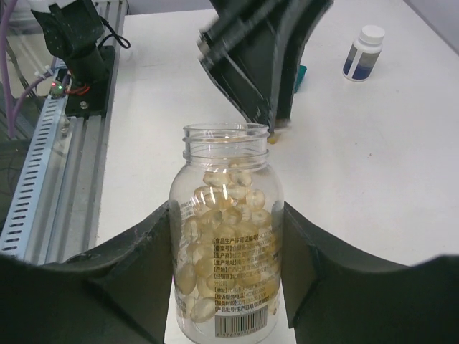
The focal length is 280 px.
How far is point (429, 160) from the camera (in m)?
0.428
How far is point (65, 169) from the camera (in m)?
0.426
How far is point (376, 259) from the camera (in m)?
0.076
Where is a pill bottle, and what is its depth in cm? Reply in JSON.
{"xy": [226, 196], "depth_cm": 10.4}
